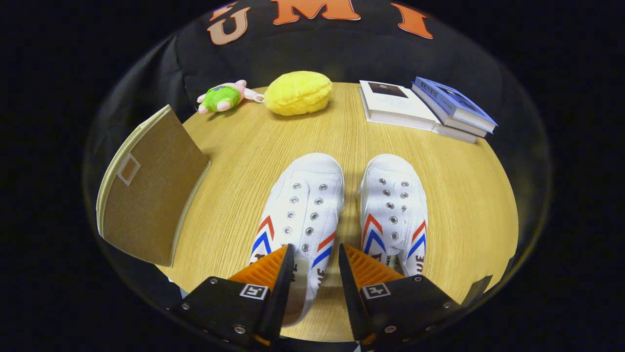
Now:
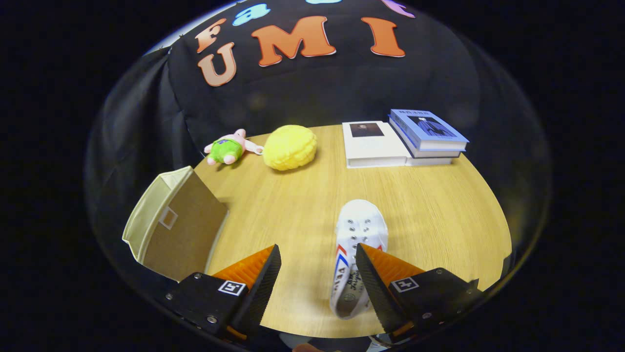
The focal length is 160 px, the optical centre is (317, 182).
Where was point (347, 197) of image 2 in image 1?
[369, 152]
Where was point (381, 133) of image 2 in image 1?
[404, 95]
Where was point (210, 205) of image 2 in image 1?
[186, 153]
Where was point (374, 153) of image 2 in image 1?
[400, 110]
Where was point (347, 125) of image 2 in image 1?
[366, 83]
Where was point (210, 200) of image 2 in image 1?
[187, 146]
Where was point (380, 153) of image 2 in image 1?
[406, 111]
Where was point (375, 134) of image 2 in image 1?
[398, 95]
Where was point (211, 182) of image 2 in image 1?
[198, 133]
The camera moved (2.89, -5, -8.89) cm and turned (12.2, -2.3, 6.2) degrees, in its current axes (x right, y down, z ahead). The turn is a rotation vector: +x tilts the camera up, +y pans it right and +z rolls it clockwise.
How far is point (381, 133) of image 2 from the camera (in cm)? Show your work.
Same point in image 1: (404, 95)
Lens distortion: too large to triangulate
Estimated depth ≈ 49.4 cm
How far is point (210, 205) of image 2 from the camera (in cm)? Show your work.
Same point in image 1: (186, 153)
Lens distortion: too large to triangulate
Estimated depth ≈ 31.0 cm
